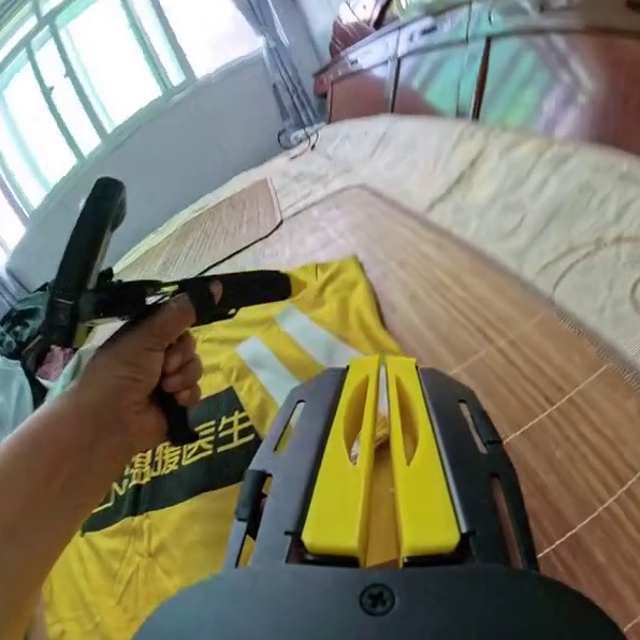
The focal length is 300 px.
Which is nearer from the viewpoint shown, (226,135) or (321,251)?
(321,251)

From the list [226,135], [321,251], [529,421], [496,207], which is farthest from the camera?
[226,135]

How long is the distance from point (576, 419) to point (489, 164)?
425 millimetres

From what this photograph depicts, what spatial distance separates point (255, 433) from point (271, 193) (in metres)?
0.912

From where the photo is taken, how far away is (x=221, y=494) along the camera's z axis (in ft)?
0.876

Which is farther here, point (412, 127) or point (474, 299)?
point (412, 127)

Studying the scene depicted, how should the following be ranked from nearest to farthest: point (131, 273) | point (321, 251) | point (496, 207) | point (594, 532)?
point (594, 532) < point (496, 207) < point (321, 251) < point (131, 273)

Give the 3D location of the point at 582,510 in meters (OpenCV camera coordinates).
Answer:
(0.172, 0.124, 0.121)

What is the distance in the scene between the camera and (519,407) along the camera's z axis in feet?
0.657

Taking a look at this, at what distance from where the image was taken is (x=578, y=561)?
10.0cm

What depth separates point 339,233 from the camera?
1.860 ft

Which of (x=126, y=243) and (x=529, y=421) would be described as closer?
(x=529, y=421)

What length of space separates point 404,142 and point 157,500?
84.5cm

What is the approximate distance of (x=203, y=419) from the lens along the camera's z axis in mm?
358

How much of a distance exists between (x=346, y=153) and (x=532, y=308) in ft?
2.921

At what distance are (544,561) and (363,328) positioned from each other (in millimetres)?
287

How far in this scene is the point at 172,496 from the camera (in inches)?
11.47

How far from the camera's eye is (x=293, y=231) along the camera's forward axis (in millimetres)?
676

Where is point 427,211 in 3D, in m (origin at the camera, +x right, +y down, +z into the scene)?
(0.177, -0.193, 0.487)

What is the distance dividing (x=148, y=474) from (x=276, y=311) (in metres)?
0.283

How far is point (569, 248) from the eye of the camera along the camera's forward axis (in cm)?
26.6

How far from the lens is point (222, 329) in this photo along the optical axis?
478 millimetres

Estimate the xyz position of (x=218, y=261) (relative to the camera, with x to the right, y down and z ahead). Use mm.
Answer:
(-254, -148, 744)
